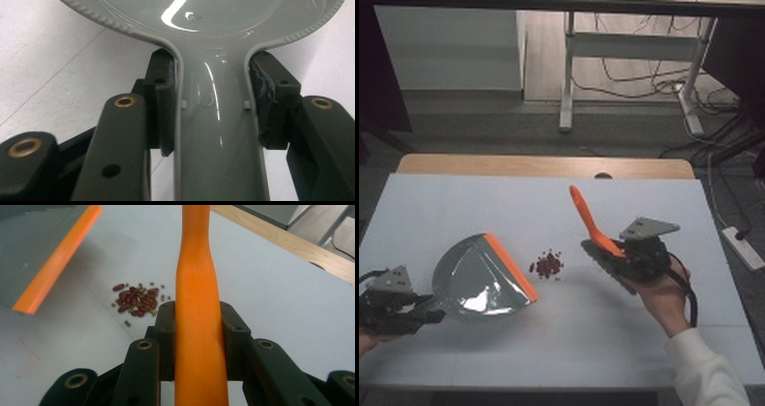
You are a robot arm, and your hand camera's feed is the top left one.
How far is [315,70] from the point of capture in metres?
0.177

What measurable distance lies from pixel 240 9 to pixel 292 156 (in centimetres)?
8.4

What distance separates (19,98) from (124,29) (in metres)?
0.105

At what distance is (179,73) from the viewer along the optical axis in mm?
94

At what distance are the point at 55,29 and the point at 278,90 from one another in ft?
0.540

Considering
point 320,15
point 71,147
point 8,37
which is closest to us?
point 71,147

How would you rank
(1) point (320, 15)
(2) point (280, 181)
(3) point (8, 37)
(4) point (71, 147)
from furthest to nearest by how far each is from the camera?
(3) point (8, 37)
(2) point (280, 181)
(1) point (320, 15)
(4) point (71, 147)

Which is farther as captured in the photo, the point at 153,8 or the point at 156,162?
the point at 156,162

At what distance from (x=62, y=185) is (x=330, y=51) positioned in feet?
0.677

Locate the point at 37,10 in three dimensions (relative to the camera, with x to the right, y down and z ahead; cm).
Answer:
(-10.4, -6.7, 17.9)

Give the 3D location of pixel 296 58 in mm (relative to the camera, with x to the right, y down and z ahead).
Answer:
(95, -34, 179)

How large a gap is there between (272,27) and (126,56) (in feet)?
0.337

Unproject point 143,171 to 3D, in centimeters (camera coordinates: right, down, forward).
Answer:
(-0.8, 1.6, 5.5)

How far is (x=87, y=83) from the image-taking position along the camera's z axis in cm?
16.4

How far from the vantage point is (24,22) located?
0.175 m

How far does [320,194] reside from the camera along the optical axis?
0.060m

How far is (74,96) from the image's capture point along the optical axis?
16.1cm

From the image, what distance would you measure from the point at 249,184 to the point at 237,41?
0.207 feet

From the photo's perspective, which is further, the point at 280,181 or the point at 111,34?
the point at 111,34

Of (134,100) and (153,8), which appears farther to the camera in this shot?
(153,8)

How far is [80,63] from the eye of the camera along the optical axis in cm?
16.8

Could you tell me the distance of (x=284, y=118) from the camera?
0.265ft

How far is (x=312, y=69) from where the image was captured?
177mm
